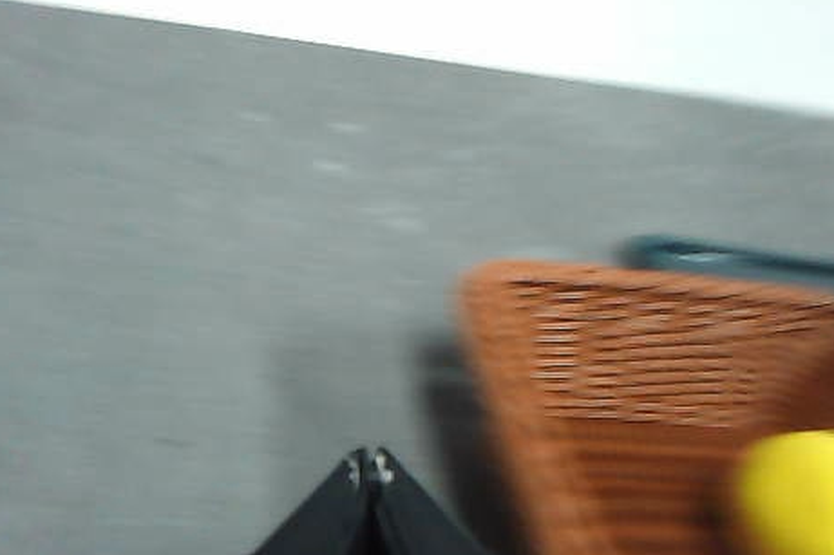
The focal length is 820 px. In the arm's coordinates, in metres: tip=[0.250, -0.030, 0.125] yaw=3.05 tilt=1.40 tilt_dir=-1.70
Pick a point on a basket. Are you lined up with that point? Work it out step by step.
Basket: pixel (648, 416)
Spot straight below the gripper: below the picture
Offset right in the picture ≈ 0.138 m
Offset up in the picture ≈ 0.169 m
Picture right, in the arm's axes = (cos(yaw), sin(yaw)) = (cos(3.05), sin(3.05)) = (-0.996, 0.091)
Picture up, in the arm's axes = (-sin(yaw), cos(yaw)) = (-0.091, -0.996)
Move = offset right * picture right + offset up * picture up = 0.138 * (-0.996, 0.091) + 0.169 * (-0.091, -0.996) = (-0.153, -0.156) m
New position = tip + move = (0.250, -0.030) + (-0.153, -0.156) = (0.097, -0.186) m
Distance to move = sqrt((-0.153)^2 + (-0.156)^2) = 0.219 m
Lined up (within 0.02 m)? 0.219 >= 0.02, so no
